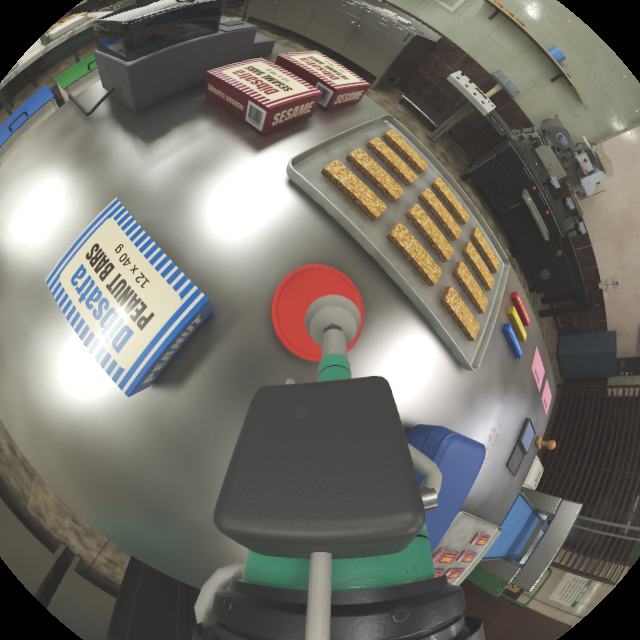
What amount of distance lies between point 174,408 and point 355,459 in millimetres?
240

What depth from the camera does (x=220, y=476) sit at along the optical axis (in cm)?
20.8

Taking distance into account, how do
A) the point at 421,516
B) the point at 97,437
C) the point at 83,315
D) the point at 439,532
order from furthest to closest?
the point at 439,532
the point at 97,437
the point at 83,315
the point at 421,516

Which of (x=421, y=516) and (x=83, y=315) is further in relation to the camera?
(x=83, y=315)

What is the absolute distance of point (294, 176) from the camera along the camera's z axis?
261 millimetres

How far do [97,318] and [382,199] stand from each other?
37.6 centimetres

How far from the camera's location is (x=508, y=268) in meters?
0.413

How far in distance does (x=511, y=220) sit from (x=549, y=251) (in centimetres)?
55.4

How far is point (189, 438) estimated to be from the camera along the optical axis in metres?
0.204

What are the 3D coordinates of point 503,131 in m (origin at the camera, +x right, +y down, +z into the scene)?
(1.649, -1.694, 1.215)

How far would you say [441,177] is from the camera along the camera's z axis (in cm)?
38.7

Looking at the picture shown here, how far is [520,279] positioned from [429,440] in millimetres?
2975

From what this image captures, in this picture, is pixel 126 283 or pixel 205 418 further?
pixel 205 418

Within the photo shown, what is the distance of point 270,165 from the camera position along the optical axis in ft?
0.871

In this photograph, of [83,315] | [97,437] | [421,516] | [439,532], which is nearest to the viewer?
[421,516]

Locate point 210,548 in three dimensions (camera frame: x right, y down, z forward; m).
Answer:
(-0.140, 0.293, 0.184)

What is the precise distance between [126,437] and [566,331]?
15.983ft

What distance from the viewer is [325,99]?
0.941ft

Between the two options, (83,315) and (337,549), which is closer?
(337,549)

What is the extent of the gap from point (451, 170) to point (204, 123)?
99.01 inches

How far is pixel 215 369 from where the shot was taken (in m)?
0.223

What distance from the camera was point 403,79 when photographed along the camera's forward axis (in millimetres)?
1709

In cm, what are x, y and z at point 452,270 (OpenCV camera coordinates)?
(22.2, -8.3, 35.5)
